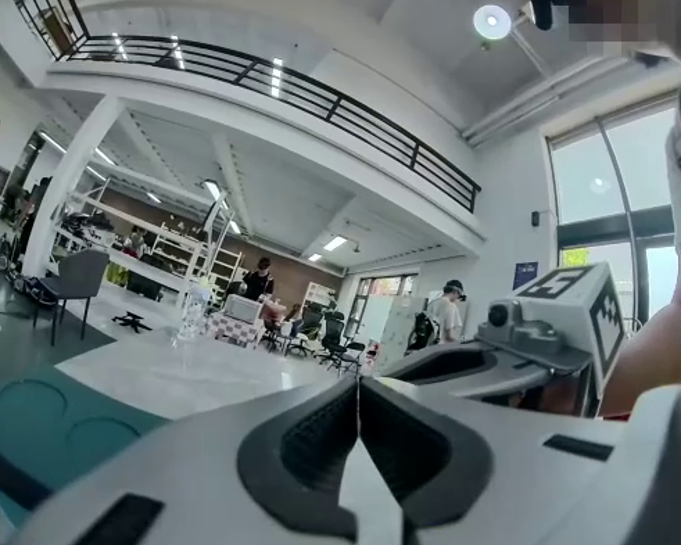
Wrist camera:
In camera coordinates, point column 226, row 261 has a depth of 5.56 m.
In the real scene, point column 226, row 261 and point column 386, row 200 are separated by 4.98 m, point to point.
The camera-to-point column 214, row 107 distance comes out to 1.69 m.
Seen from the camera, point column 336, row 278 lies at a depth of 6.03 m.
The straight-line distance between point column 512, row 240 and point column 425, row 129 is 2.25 m.
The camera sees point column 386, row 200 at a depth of 2.28 m.
